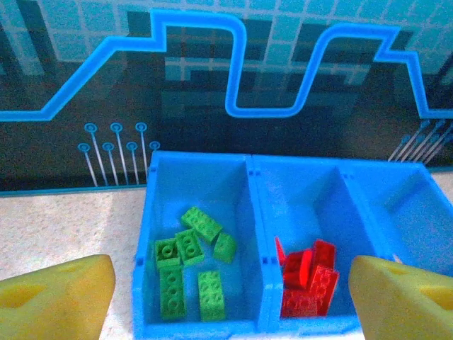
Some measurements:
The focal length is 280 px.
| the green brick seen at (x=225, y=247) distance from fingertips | 32.5 cm |
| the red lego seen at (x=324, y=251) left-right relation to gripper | right |
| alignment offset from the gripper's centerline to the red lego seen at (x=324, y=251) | right: 14.9 cm; down: 24.0 cm |
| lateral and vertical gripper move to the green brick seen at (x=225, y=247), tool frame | left: 0.7 cm; down: 21.5 cm |
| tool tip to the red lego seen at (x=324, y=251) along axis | 26.4 cm |
